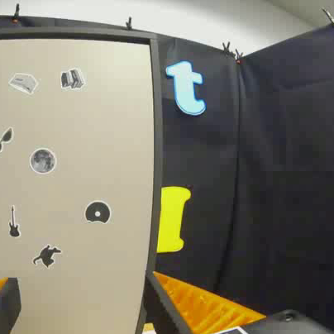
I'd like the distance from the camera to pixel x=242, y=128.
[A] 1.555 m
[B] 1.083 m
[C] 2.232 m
[B]
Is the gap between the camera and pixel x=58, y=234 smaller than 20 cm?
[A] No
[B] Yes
[A]
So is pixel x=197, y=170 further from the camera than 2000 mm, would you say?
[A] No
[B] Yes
[A]
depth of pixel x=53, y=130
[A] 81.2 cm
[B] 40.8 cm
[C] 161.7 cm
[B]
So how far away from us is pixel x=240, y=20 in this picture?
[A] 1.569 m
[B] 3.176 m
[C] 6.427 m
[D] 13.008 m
[A]
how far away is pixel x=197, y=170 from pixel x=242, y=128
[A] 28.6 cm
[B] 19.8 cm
[A]
